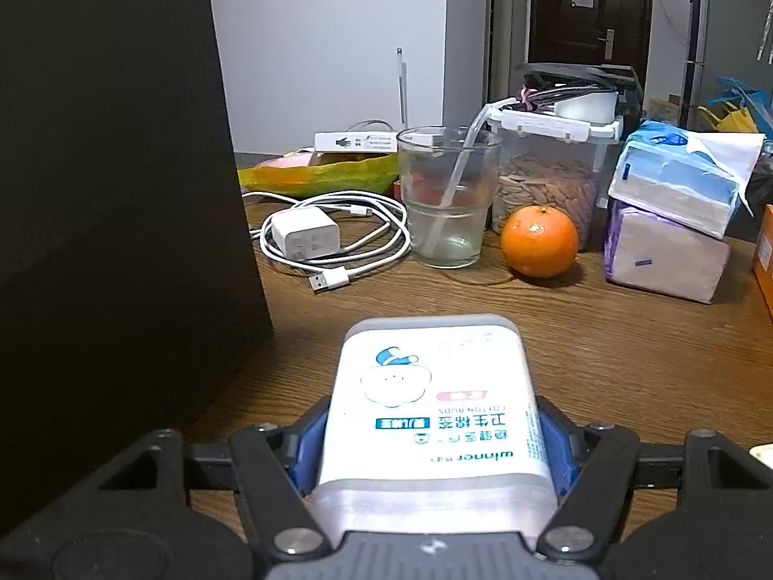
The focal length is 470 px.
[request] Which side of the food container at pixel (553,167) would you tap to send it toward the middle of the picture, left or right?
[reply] right
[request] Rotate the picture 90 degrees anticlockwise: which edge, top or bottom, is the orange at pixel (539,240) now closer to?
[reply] top
